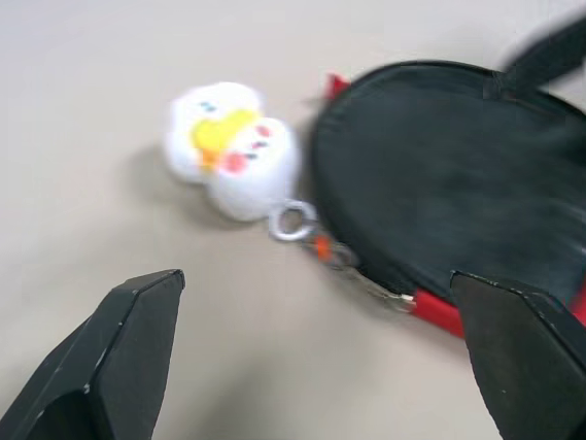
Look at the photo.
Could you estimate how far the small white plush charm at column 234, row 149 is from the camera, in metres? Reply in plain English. The distance from the camera to the small white plush charm at column 234, row 149 is 0.177 m.
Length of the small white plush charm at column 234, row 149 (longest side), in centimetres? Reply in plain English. The length of the small white plush charm at column 234, row 149 is about 7.0 cm.
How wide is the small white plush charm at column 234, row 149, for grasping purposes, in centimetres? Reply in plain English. To grasp the small white plush charm at column 234, row 149, the gripper must open about 4.5 cm.
